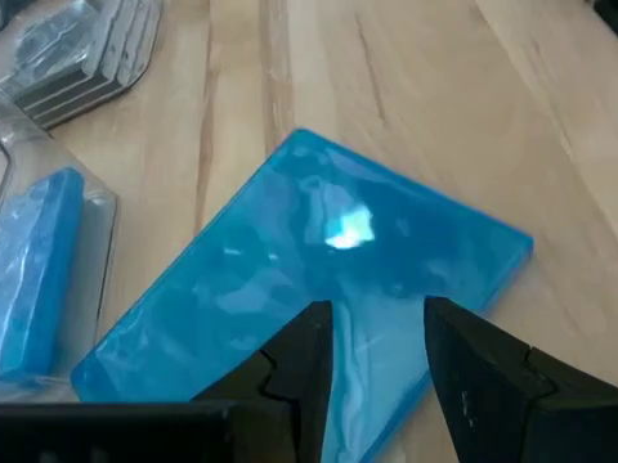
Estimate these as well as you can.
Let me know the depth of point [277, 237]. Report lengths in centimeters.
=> The scene depth at point [277, 237] is 19.4 centimeters.
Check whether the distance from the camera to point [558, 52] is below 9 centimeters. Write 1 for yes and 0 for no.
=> 0
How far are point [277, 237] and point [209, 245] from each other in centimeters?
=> The actual distance between point [277, 237] and point [209, 245] is close to 3.9 centimeters.
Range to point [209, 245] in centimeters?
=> The z-distance from the camera to point [209, 245] is 21.1 centimeters.
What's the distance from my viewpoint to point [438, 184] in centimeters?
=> By my estimate, point [438, 184] is 19.0 centimeters from the camera.
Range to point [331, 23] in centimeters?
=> The camera sees point [331, 23] at a depth of 29.3 centimeters.
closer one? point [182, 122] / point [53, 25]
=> Between point [182, 122] and point [53, 25], the lens is nearest to point [182, 122].
